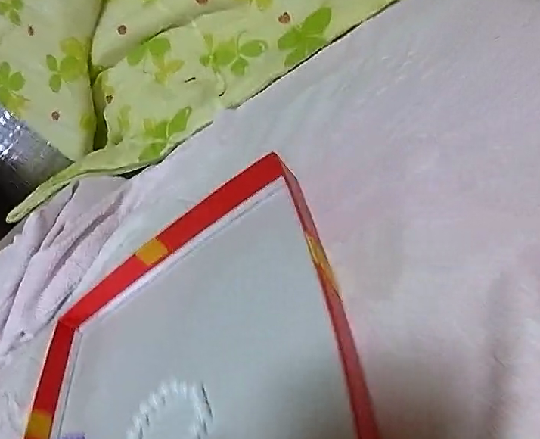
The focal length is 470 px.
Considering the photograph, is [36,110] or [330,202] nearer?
[330,202]

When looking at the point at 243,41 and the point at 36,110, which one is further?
the point at 36,110

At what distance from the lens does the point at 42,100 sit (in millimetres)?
834

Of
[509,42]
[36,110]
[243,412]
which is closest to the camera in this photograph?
[243,412]

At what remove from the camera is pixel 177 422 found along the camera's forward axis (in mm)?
250

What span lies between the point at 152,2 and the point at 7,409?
0.687 meters

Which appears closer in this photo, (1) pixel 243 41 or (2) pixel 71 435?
(2) pixel 71 435

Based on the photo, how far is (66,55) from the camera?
2.557 ft

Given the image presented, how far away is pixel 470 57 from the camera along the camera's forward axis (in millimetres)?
354

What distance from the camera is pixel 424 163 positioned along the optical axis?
0.969ft

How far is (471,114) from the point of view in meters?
0.301

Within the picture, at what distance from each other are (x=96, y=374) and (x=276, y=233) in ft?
0.614

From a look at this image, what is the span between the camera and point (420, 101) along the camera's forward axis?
349mm

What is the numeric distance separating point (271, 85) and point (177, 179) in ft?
0.569

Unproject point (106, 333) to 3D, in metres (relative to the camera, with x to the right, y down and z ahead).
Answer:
(-0.144, 0.098, 0.383)

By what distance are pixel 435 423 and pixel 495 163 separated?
6.32 inches

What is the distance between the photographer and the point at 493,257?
0.707 feet

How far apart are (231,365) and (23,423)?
276mm

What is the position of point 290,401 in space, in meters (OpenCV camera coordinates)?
(0.012, 0.089, 0.218)

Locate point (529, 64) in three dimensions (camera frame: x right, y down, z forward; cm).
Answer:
(19.8, -12.8, 30.1)

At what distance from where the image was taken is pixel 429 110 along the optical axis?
33.4 cm

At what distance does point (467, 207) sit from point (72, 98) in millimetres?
784

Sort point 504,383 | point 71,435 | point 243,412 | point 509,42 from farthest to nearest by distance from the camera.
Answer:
1. point 509,42
2. point 71,435
3. point 243,412
4. point 504,383
